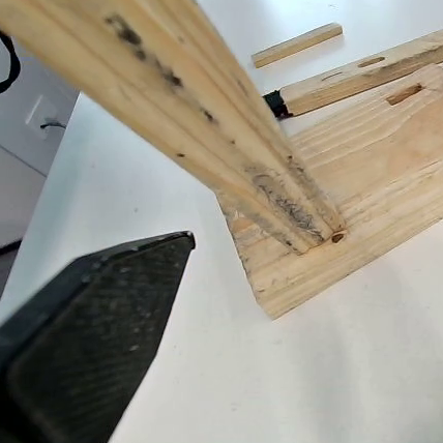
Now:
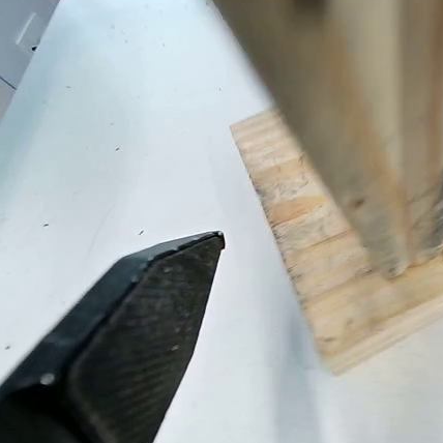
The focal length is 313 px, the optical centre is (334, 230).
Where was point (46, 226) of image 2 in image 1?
hidden
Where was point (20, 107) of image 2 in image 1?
[57, 188]
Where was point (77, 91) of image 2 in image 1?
[104, 174]
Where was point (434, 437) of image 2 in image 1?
[354, 389]
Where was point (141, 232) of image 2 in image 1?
hidden
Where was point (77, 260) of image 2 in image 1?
hidden
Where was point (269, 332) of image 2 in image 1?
[251, 336]
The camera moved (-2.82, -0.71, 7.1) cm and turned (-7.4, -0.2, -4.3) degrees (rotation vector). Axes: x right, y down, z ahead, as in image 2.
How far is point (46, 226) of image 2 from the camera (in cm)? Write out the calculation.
In image 1: hidden, so can't triangulate
Depth by eye ≈ 19.1 cm
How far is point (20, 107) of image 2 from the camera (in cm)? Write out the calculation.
In image 1: (57, 188)
Lens distortion: too large to triangulate
Depth by eye ≈ 27.2 cm
